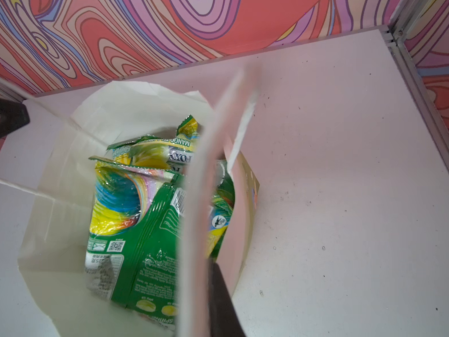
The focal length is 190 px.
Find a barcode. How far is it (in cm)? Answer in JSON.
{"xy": [176, 202], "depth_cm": 16.1}
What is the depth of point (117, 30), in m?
0.52
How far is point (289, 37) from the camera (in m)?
0.51
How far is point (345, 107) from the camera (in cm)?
40.0
